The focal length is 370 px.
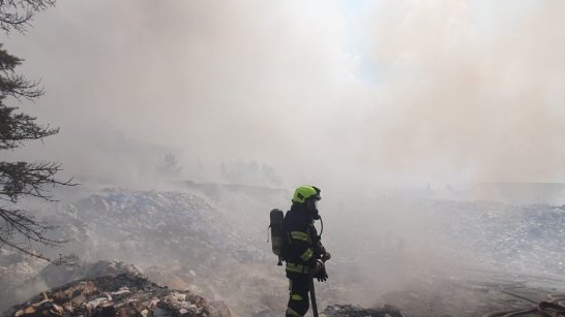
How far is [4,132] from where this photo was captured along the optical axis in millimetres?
5978

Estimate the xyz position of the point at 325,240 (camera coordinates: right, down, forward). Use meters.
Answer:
(2.24, 4.33, 18.85)

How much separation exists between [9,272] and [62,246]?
2535 millimetres

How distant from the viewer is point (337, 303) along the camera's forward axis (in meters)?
9.91

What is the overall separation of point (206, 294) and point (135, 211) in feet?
24.7

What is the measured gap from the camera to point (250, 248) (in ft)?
50.5

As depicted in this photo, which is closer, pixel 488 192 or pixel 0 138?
pixel 0 138

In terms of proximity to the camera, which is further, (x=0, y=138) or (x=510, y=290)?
(x=510, y=290)

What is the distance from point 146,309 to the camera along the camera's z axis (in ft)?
14.3

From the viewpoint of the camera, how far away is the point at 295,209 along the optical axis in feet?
13.5

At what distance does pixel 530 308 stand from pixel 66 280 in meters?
10.5

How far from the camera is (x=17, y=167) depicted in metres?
6.27

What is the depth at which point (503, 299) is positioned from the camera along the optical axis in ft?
24.0

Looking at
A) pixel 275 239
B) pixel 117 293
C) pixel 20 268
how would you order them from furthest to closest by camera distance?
pixel 20 268 > pixel 117 293 > pixel 275 239

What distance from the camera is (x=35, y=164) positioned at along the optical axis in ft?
21.6

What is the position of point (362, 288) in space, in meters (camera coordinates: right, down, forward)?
(2.50, 4.10, 11.14)

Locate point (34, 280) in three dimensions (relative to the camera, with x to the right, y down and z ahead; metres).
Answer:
(-6.69, 3.34, 9.67)

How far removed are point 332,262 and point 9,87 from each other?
11.8 metres

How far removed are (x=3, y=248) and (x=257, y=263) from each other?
8.02m

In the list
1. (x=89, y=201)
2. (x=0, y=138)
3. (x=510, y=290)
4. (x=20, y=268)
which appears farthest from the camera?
(x=89, y=201)

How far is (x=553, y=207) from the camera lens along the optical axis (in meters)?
19.2

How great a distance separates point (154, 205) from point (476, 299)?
13645mm

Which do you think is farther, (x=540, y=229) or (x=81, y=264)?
(x=540, y=229)
